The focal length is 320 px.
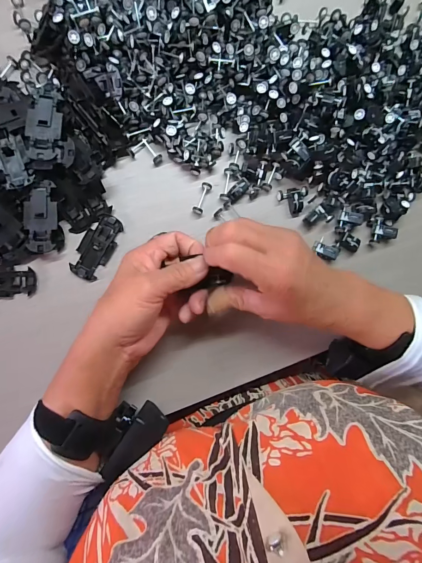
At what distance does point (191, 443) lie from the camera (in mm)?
266

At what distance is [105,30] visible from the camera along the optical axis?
280mm

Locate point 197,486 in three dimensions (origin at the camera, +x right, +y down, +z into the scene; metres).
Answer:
(-0.009, 0.147, 0.232)

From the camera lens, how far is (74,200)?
12.07 inches

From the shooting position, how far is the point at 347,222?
34.2 centimetres

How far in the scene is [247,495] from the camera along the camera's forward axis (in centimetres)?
21.6

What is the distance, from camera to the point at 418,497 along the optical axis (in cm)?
19.5

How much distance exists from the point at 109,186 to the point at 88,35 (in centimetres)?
12.3

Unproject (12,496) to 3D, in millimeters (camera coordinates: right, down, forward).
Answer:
(-153, 166, 250)

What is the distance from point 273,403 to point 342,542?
0.361 feet

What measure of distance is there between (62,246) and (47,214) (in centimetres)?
3.2

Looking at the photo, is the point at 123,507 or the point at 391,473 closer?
the point at 391,473

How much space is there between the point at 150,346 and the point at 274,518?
0.15 m

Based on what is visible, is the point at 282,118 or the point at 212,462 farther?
the point at 282,118

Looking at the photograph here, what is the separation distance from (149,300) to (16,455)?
0.17m

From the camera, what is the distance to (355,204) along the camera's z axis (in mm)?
348

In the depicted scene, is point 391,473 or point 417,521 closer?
point 417,521

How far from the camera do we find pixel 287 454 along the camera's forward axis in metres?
0.23

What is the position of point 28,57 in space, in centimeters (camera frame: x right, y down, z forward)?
(-17.3, -21.2, 30.8)

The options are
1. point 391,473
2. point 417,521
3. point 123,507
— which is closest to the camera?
point 417,521

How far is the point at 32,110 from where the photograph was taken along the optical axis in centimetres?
28.5

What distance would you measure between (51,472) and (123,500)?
0.06m

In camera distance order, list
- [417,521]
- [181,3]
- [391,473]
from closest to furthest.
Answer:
[417,521] < [391,473] < [181,3]
